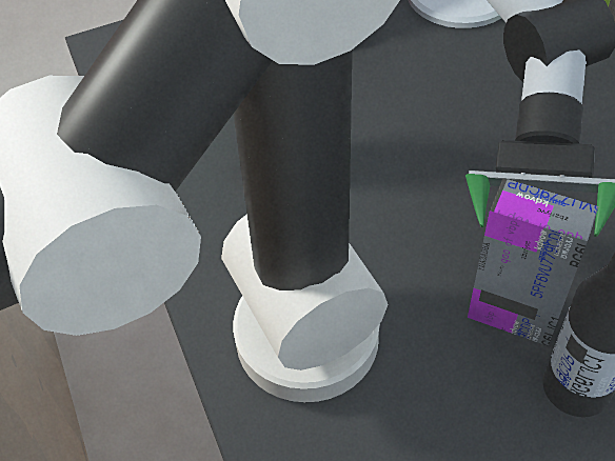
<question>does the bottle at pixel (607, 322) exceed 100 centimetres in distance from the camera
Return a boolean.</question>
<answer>False</answer>
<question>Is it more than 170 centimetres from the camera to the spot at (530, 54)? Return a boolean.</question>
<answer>False</answer>
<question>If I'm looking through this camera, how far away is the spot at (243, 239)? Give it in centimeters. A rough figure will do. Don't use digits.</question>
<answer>Seventy-one centimetres</answer>
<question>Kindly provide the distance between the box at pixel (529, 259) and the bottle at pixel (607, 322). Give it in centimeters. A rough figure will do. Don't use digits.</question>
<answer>Nine centimetres</answer>
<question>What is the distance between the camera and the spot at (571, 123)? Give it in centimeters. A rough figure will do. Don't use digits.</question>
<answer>Seventy-seven centimetres</answer>
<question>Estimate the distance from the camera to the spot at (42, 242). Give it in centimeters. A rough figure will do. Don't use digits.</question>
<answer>Forty-two centimetres</answer>
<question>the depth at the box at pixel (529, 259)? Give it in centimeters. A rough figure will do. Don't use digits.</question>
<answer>Seventy-one centimetres</answer>
